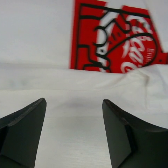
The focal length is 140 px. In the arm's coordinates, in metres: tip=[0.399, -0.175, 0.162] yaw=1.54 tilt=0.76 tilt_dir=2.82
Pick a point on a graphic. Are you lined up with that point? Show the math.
Graphic: at (118, 42)
Going straight down, the gripper lands at: (57, 83)
Error right in the picture ~ 0.132 m
Error up in the picture ~ 0.086 m
Picture right, in the arm's axes = (cos(yaw), sin(yaw)) = (cos(1.54), sin(1.54)) = (0.031, 1.000)
Picture up, in the arm's axes = (-sin(yaw), cos(yaw)) = (-1.000, 0.031)
Move = error right * picture right + error up * picture up = 0.132 * (0.031, 1.000) + 0.086 * (-1.000, 0.031) = (-0.082, 0.135) m
Target = tip + move = (0.399, -0.175) + (-0.082, 0.135) = (0.317, -0.040) m
Distance to move = sqrt((-0.082)**2 + 0.135**2) = 0.158 m
Lined up (within 0.02 m)? 0.158 >= 0.02, so no
